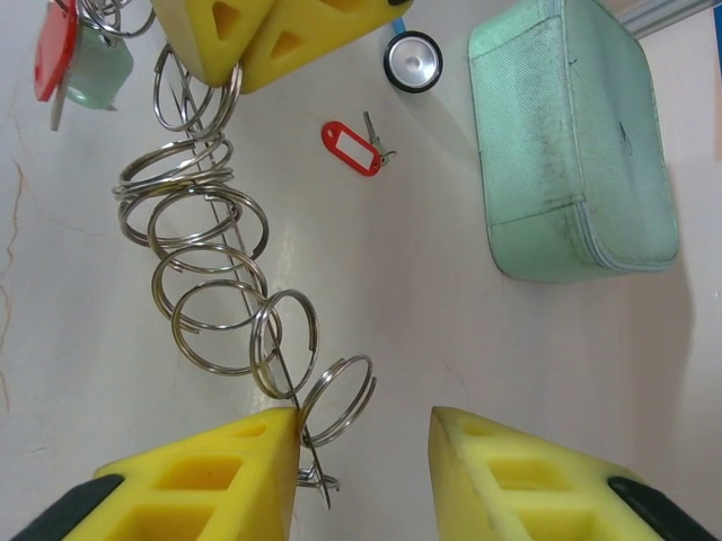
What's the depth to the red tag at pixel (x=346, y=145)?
29 cm
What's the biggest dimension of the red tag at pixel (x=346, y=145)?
5 cm
